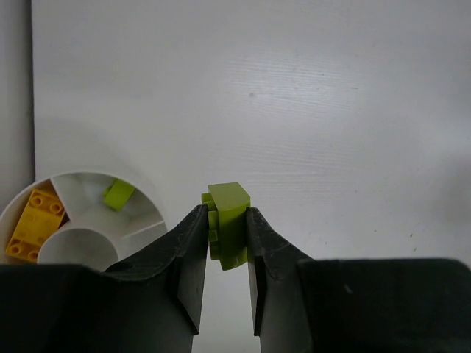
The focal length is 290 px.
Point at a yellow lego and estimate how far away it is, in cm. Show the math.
Pixel: (41, 217)
Endpoints: (22, 259), (52, 194)
Size in pixels = √((52 − 22)² + (259 − 194)²) = 72 px
Physical size ≈ 6.4 cm
Distance from the camera = focal length × physical size / size in pixels = 290 × 6.4 / 72 = 25.8 cm
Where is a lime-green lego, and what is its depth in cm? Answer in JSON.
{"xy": [228, 201], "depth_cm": 14.7}
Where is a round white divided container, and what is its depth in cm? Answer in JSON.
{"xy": [97, 235], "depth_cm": 25.7}
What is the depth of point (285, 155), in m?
0.391
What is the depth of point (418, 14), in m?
0.410
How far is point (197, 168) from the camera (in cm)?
36.5
